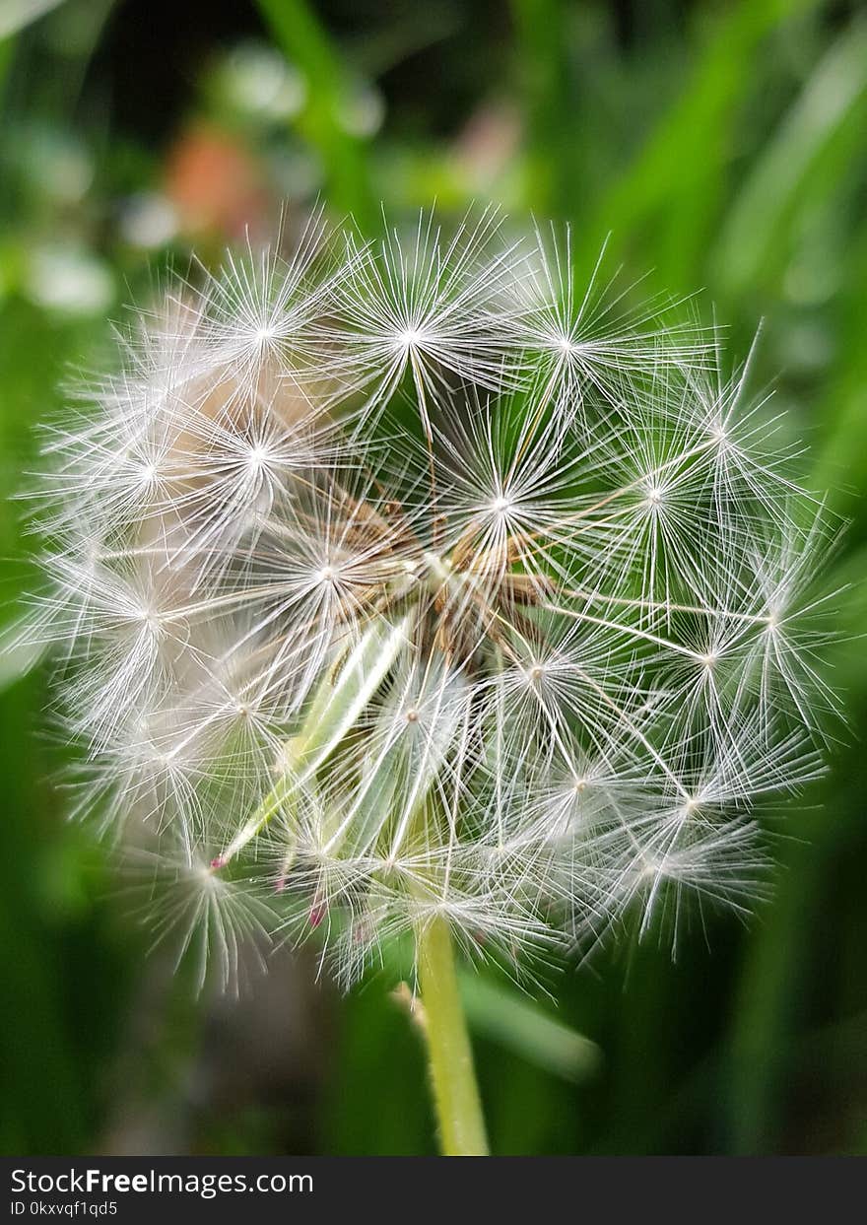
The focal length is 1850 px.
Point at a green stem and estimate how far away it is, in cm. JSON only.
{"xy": [449, 1048], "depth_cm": 10.2}
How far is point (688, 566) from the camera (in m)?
0.11
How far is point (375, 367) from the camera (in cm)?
10.8
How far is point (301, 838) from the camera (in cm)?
10.0
